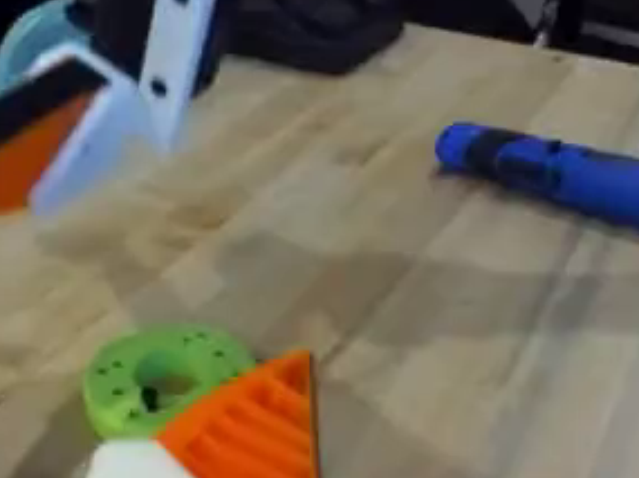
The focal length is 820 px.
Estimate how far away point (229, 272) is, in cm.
52.5
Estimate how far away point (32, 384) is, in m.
0.433
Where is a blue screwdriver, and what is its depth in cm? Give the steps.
Pixel: (579, 176)
Opposite edges: (580, 215), (595, 149)
Size in pixels = sqrt((595 - 580)^2 + (215 - 149)^2) = 68 px
Actual size: about 4.7 cm
Distance = focal length * actual size / size in pixels = 820 * 4.7 / 68 = 56.7 cm
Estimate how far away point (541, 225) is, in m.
0.584
